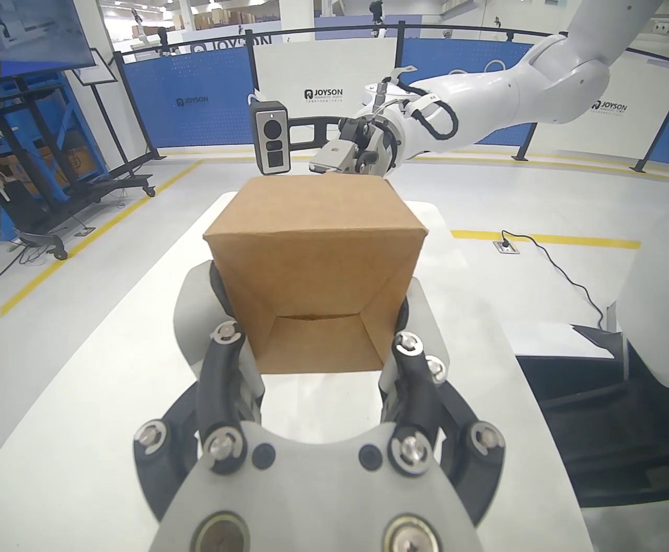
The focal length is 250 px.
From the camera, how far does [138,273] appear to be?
143.1 centimetres

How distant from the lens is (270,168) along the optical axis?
27.1cm

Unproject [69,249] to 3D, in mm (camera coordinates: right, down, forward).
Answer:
(-1770, -223, 1662)

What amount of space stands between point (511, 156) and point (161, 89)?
13.270 ft

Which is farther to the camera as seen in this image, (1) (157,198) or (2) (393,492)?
(1) (157,198)

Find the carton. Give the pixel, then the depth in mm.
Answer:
(313, 245), 90 mm

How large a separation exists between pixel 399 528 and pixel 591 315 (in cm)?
167.9

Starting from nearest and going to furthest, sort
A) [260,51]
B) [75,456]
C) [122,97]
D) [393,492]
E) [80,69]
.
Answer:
1. [393,492]
2. [75,456]
3. [80,69]
4. [260,51]
5. [122,97]

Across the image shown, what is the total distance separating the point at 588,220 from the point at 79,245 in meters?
3.729

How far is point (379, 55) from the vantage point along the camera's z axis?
2254mm

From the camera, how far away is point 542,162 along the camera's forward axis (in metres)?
2.576

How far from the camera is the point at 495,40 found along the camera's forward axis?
2079mm

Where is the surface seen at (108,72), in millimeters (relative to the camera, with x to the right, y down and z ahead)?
(-1967, -1934, 2103)

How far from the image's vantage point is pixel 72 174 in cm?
197.4

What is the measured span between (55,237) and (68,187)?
3.043ft

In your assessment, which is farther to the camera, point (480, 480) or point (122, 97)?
point (122, 97)

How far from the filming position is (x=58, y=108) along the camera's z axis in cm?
188.7

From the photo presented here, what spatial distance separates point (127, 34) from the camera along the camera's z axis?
2.792m
